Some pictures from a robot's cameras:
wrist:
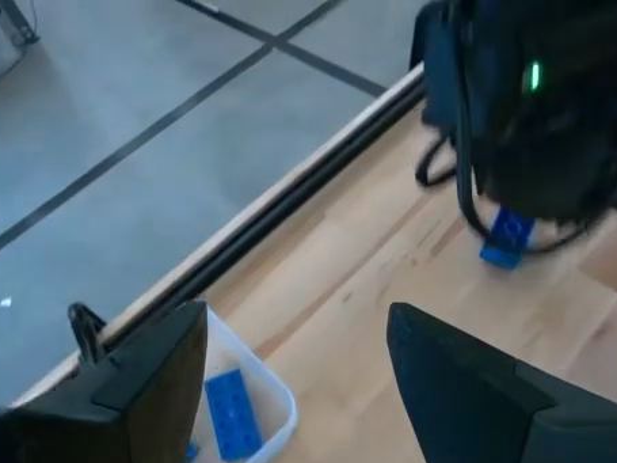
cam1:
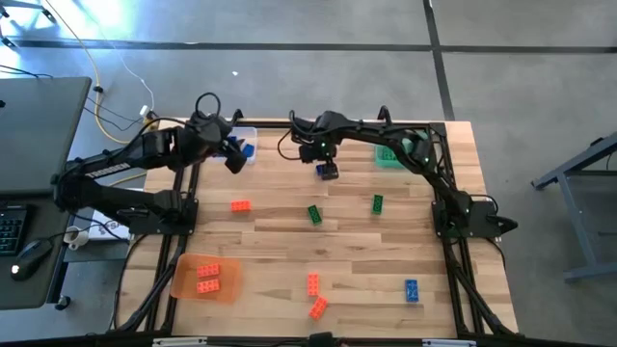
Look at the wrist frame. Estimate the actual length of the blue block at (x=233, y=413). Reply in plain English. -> A ruler laid along the blue block at (x=233, y=413) would read about 0.066 meters.
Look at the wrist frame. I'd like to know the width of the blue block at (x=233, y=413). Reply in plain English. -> The physical width of the blue block at (x=233, y=413) comes out to 0.032 meters.
